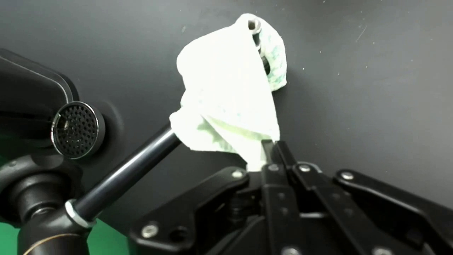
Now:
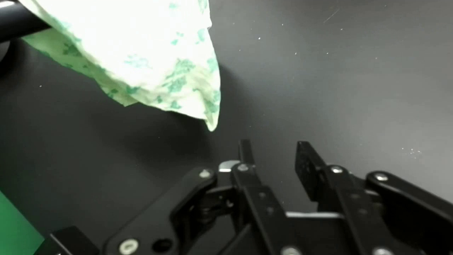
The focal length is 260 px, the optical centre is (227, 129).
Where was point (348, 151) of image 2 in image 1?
[408, 145]
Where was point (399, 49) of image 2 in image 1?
[431, 46]
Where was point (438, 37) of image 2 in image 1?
out of view
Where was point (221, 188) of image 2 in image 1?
on the gripper
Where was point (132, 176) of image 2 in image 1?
hidden
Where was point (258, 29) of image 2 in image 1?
[300, 60]
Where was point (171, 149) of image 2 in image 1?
hidden
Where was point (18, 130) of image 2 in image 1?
[130, 189]
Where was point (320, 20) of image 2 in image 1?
[352, 38]
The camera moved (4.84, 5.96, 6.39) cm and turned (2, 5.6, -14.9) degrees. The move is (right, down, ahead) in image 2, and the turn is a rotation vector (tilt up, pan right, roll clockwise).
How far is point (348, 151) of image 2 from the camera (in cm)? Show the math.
Match in image 1: (408, 145)
Lens distortion: small
Without the rotation = (408, 145) rotated by (-2, -5.6, 14.9) degrees = (363, 193)
Disparity in y = 193 - 151 = 42 px
Pixels from centre = 193 - 129 = 64 px
Depth = (focal length * move down - pixels from centre * move ahead) / disparity = (260 * 5.96 - 64 * 6.39) / 42 = (1549.6 - 408.96) / 42 = 1140.64 / 42 = 27.2 cm
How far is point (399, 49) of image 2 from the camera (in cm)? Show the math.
Match in image 1: (431, 46)
Lens distortion: small
Without the rotation = (431, 46) rotated by (-2, -5.6, 14.9) degrees = (404, 109)
Disparity in y = 109 - 49 = 60 px
Pixels from centre = 109 - 129 = -20 px
Depth = (focal length * move down - pixels from centre * move ahead) / disparity = (260 * 5.96 - (-20) * 6.39) / 60 = (1549.6 - (-127.8)) / 60 = 1677.4 / 60 = 28.0 cm
